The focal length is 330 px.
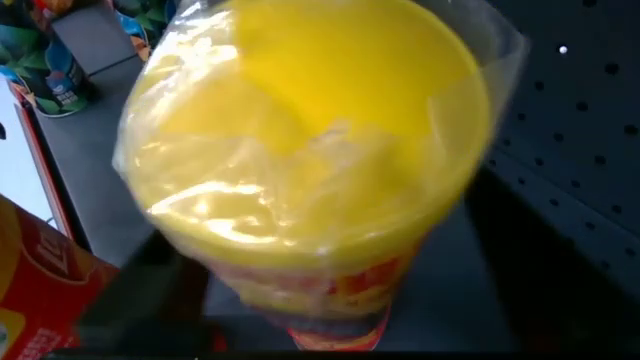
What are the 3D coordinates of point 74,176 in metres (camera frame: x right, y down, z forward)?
(-0.234, -0.003, 0.315)

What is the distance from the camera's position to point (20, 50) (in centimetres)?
30.8

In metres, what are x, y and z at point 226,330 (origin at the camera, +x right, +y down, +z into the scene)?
(-0.063, 0.103, 0.226)

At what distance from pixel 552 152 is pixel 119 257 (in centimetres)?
32.7

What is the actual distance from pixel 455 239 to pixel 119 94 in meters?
0.391

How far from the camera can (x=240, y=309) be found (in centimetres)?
23.4

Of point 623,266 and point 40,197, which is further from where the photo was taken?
point 40,197

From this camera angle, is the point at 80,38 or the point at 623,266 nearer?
the point at 623,266

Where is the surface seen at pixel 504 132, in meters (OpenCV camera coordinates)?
(0.137, -0.035, 0.243)

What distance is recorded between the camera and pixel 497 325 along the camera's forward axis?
21.4 cm

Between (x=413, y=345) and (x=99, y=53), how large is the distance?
1.666 feet

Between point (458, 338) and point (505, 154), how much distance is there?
13.8 centimetres

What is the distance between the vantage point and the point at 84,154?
0.332m

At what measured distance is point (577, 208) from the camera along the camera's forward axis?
0.222 metres

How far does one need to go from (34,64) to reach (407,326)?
0.409 m

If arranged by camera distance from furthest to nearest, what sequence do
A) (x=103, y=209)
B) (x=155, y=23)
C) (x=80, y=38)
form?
1. (x=80, y=38)
2. (x=155, y=23)
3. (x=103, y=209)

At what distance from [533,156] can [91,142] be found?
1.323ft

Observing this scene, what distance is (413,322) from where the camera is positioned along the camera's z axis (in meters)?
0.221

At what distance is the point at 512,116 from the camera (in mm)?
230

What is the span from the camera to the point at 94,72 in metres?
0.412

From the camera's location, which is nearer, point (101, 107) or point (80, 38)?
point (101, 107)

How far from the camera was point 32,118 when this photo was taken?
37.3 centimetres

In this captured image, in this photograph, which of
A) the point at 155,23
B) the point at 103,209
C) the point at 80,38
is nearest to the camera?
the point at 103,209
